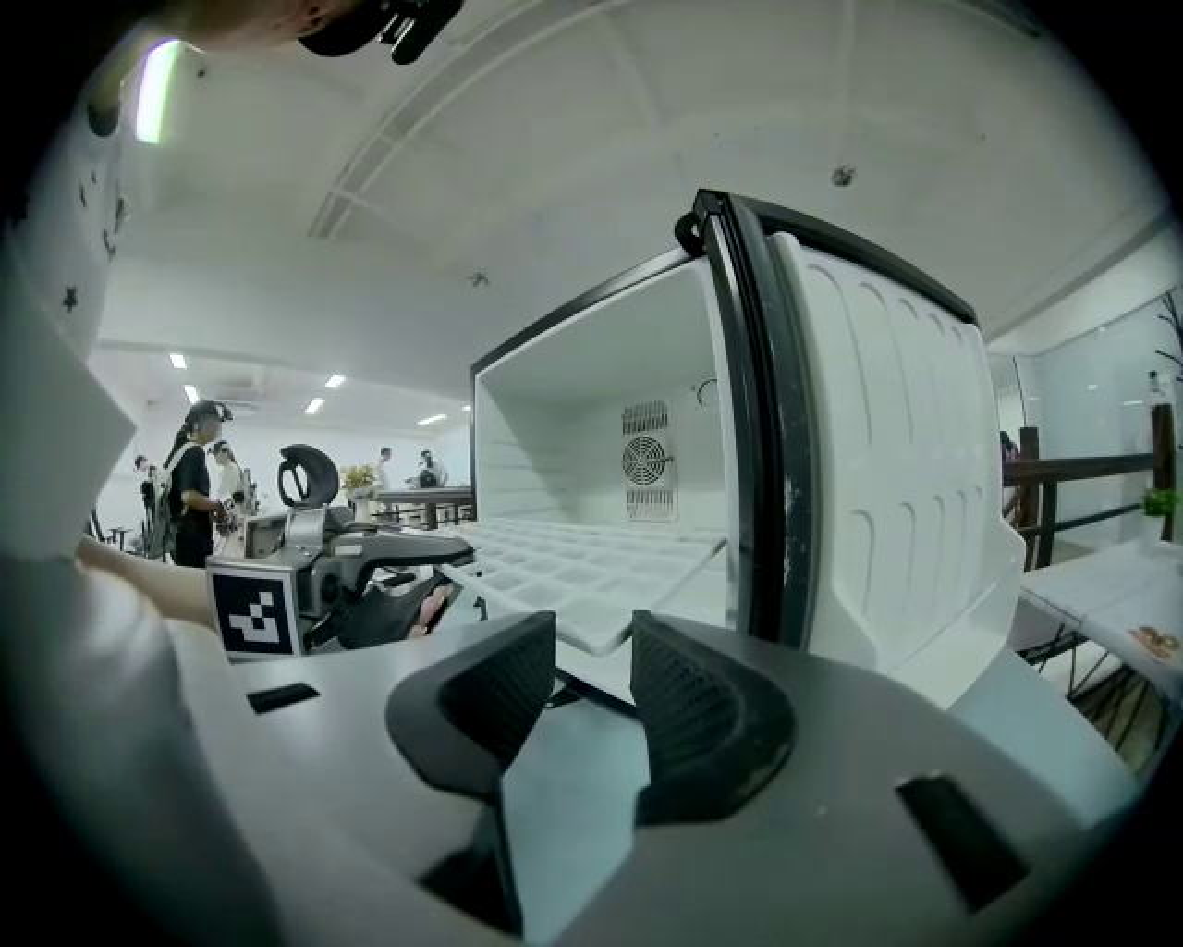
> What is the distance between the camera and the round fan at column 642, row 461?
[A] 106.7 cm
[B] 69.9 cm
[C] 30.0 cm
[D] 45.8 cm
[D] 45.8 cm
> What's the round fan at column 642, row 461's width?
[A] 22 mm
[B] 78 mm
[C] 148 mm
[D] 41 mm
[B] 78 mm
